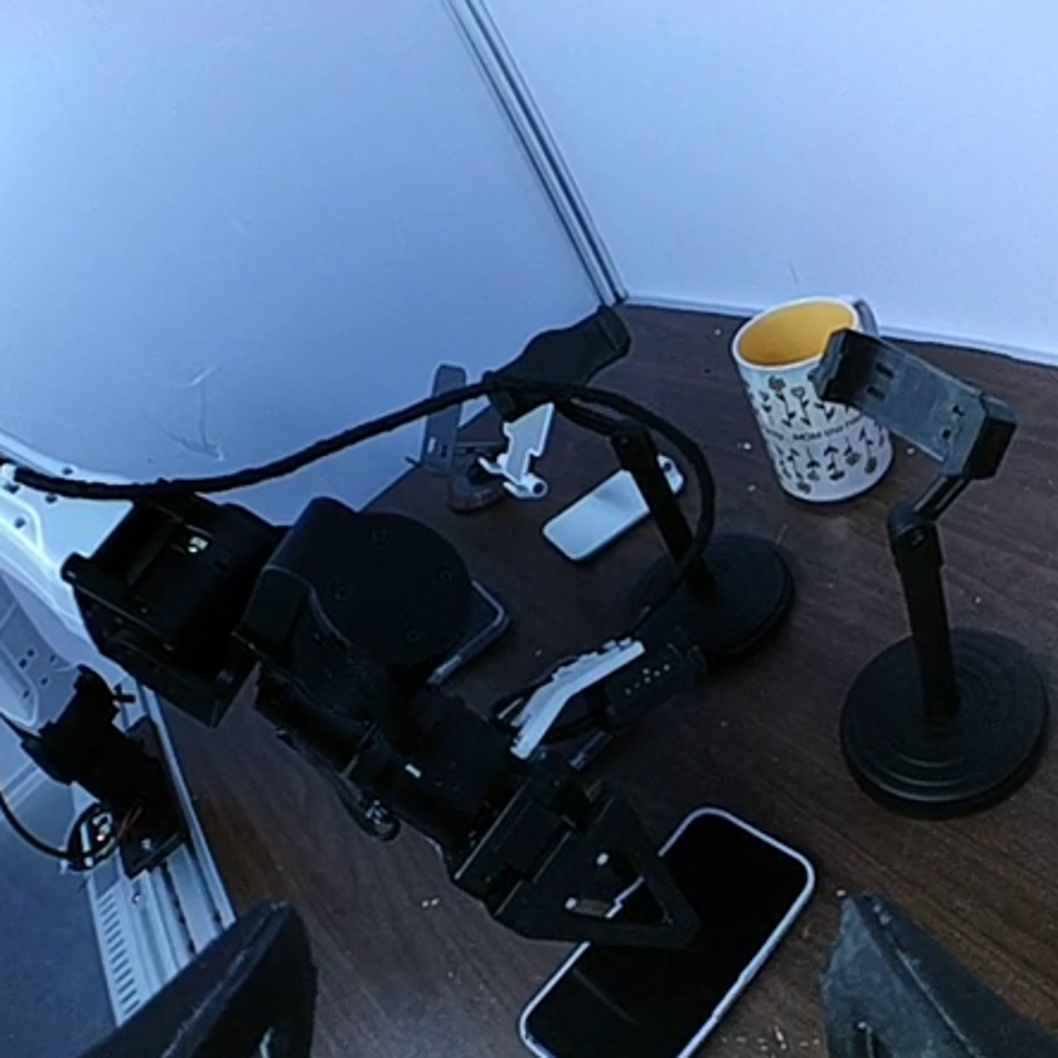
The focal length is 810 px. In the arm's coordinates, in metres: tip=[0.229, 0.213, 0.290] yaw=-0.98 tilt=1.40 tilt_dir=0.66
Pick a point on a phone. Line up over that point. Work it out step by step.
Phone: at (619, 1018)
Going straight down, the gripper lands: below the picture
Offset right in the picture: about -0.090 m
Offset up in the picture: about 0.093 m
Picture right, in the arm's axes = (cos(yaw), sin(yaw)) = (cos(-0.98), sin(-0.98)) = (0.557, -0.830)
Picture up, in the arm's axes = (-sin(yaw), cos(yaw)) = (0.830, 0.557)
Move = offset right * picture right + offset up * picture up = -0.090 * (0.557, -0.830) + 0.093 * (0.830, 0.557) = (0.027, 0.127) m
Goal = tip + move = (0.229, 0.213) + (0.027, 0.127) = (0.256, 0.340) m
Length of the move = sqrt(0.027^2 + 0.127^2) = 0.130 m
Lined up before moving (within 0.02 m)? 0.130 >= 0.02, so no
